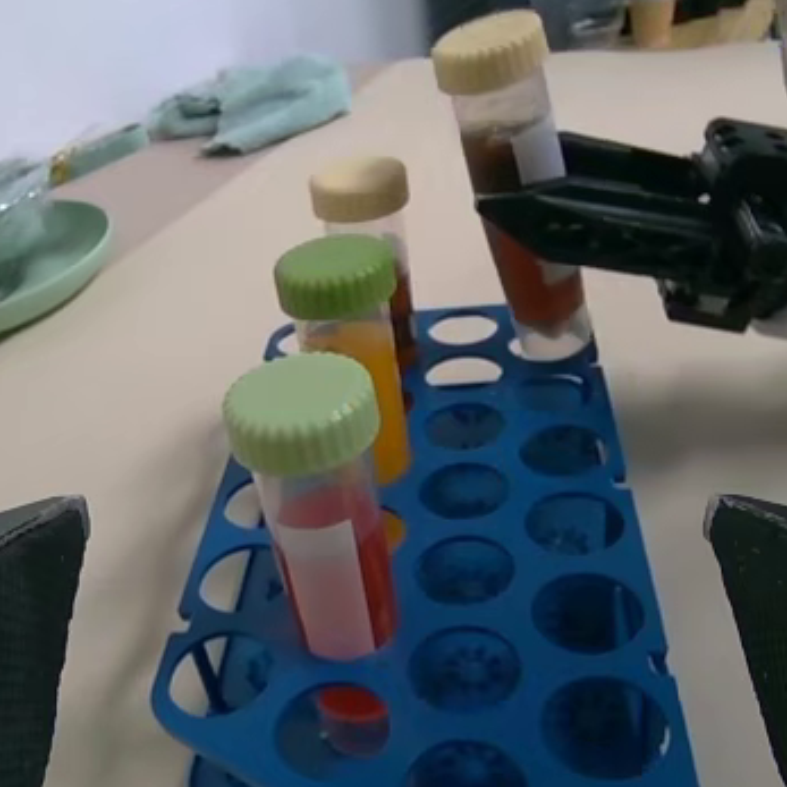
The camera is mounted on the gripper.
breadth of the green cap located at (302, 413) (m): 0.033
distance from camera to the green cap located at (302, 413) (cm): 19.1
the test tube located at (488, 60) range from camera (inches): 9.8
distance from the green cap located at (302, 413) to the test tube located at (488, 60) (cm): 12.8
